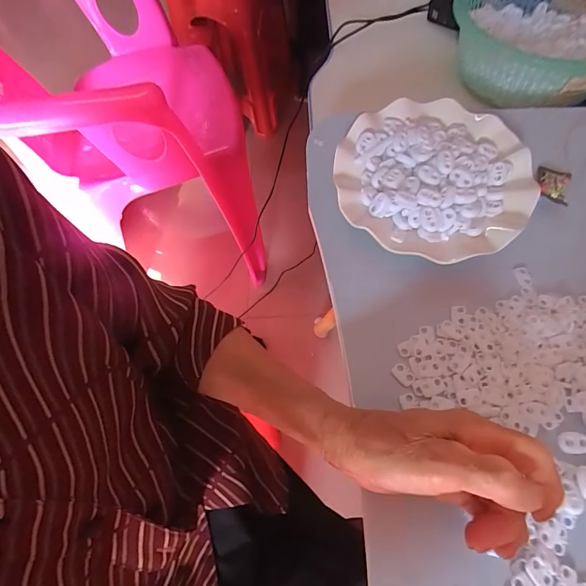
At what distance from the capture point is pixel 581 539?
22.9 centimetres

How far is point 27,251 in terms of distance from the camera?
0.716 ft

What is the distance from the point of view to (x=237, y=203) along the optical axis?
0.997 metres

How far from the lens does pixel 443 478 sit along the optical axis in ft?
0.624

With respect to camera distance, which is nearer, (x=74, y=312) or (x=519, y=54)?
(x=74, y=312)

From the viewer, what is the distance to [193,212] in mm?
1359

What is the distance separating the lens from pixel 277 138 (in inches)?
56.31

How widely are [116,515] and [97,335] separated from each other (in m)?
0.121

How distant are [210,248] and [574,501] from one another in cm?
127.7

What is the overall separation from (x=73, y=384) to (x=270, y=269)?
3.674 ft

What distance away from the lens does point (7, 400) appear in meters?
0.196

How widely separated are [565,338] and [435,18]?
0.539m

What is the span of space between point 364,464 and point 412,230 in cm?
20.3

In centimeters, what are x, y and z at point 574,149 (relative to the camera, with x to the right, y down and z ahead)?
(28.6, -14.5, 36.2)

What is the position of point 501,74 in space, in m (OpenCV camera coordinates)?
(0.255, -0.266, 0.446)

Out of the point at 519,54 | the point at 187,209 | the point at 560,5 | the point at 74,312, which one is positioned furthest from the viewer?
the point at 187,209

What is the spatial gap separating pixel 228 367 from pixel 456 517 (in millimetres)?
192

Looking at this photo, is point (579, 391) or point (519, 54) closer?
point (579, 391)

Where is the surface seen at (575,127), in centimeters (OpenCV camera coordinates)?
(29.2, -17.0, 36.9)

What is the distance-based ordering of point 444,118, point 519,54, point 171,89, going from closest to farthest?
point 444,118
point 519,54
point 171,89

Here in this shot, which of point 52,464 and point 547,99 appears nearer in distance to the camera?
point 52,464

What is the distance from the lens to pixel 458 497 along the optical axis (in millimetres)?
232

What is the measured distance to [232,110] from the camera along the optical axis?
1.053 metres
